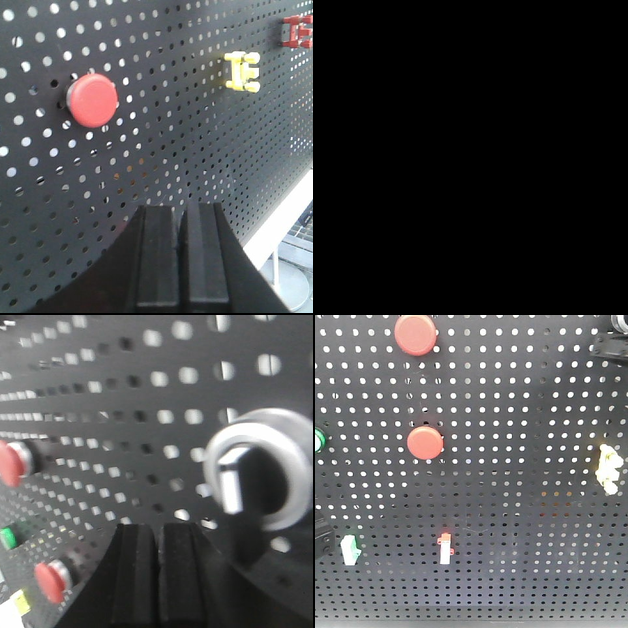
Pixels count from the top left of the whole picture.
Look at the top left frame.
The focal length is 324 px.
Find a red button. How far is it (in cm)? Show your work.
Position in the image: (92, 100)
Edges: (74, 119), (111, 81)
Apparent span = √((111 − 74)² + (119 − 81)²) = 53 px
Actual span ≈ 4.0 cm
Distance from the camera = focal length × actual span ÷ apparent span = 324 × 4.0 ÷ 53 = 24.5 cm
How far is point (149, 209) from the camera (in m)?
0.102
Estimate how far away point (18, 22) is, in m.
0.206
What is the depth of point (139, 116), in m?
0.297
